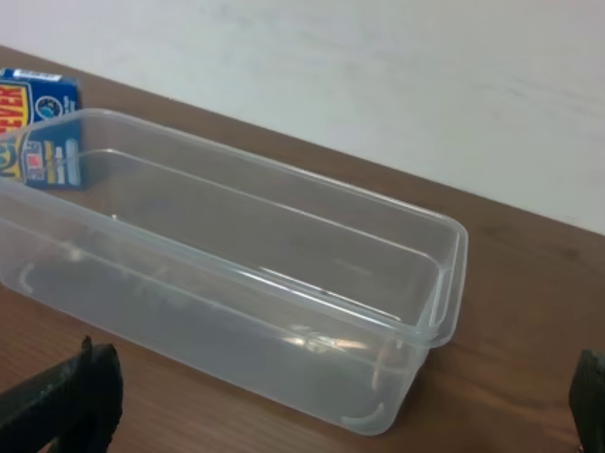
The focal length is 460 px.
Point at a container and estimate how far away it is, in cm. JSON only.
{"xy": [246, 308], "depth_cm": 24.8}
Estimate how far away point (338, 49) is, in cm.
58.8
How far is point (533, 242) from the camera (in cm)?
52.6
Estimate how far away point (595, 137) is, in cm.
52.6
